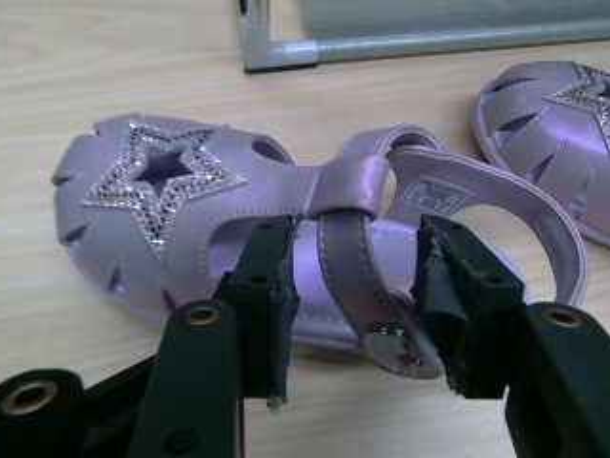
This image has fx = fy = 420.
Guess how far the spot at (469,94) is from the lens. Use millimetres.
215 mm
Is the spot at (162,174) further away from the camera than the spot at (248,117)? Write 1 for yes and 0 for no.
0
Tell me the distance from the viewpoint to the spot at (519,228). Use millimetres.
182 mm
